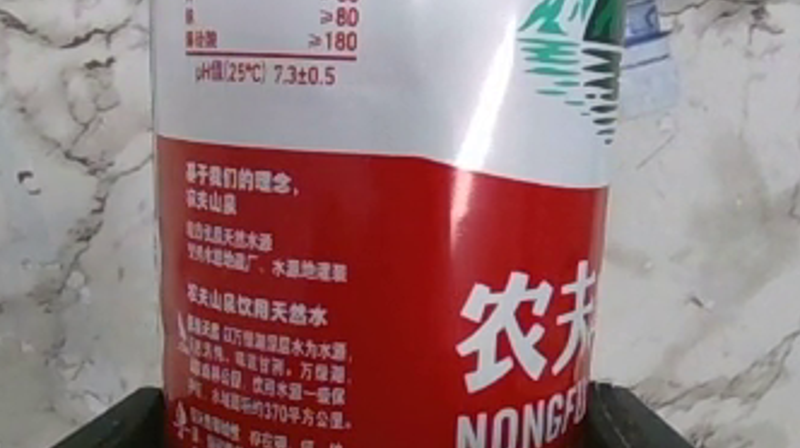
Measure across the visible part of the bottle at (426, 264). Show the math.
Real size ≈ 5.0 cm
Edges: (162, 264), (598, 264)
Size in pixels = 598 - 162 = 436 px
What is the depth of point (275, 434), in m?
0.114
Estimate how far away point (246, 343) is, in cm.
11.4
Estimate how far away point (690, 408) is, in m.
0.333
